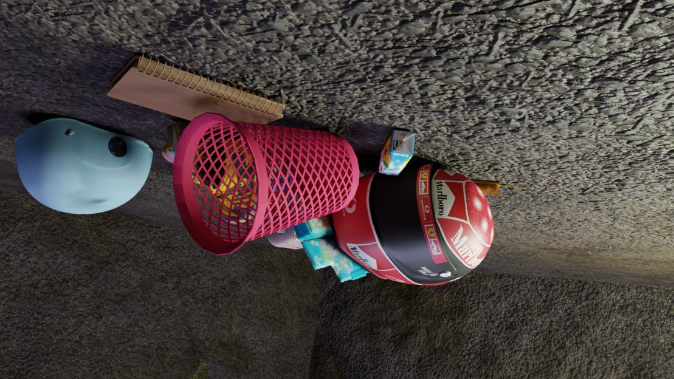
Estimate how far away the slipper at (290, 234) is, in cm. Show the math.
Edges: (269, 244), (329, 223)
Physical size across the view: about 13.9 cm
Size in pixels = sqrt((329 - 269)^2 + (244 - 223)^2) = 64 px
Focal length: about 560 px
Depth = focal length * physical size / size in pixels = 560 * 13.9 / 64 = 121.6 cm
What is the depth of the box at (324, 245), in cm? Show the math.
Edges: (285, 229), (363, 276)
Physical size across the view: about 16.2 cm
Size in pixels = sqrt((363 - 285)^2 + (276 - 229)^2) = 91 px
Depth = focal length * physical size / size in pixels = 560 * 16.2 / 91 = 99.7 cm
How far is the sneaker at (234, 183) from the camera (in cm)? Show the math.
Edges: (229, 124), (229, 225)
Physical size across the view: about 17.2 cm
Size in pixels = 225 - 124 = 101 px
Depth = focal length * physical size / size in pixels = 560 * 17.2 / 101 = 95.4 cm
